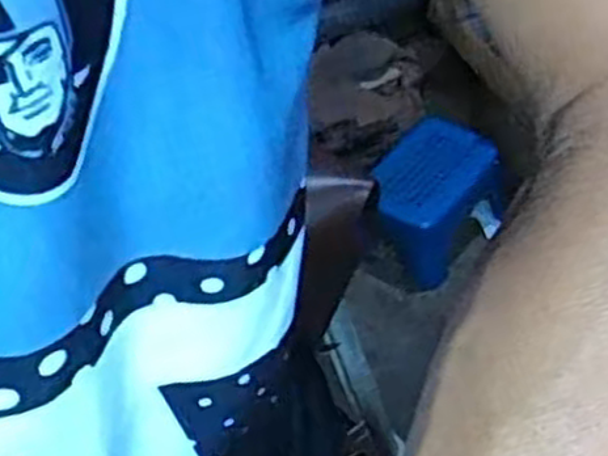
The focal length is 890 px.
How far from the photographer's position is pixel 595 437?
0.180m

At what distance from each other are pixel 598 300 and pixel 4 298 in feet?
0.428

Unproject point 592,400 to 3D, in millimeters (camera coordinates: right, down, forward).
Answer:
(61, 36, 181)

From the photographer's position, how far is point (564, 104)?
19.6 centimetres

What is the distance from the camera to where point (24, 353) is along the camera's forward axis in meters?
0.224

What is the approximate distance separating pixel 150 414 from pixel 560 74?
0.170 meters

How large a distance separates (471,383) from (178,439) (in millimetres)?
139

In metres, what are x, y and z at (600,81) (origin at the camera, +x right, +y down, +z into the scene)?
(0.063, -0.032, 0.188)

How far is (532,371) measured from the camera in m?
0.186

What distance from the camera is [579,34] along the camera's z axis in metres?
0.183

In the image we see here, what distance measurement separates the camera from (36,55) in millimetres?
175

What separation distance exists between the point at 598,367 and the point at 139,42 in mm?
115

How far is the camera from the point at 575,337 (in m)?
0.185

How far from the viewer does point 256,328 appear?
278 millimetres

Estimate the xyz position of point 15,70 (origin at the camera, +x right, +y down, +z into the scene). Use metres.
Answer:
(-0.047, -0.026, 0.174)

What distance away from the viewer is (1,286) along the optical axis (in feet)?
0.705
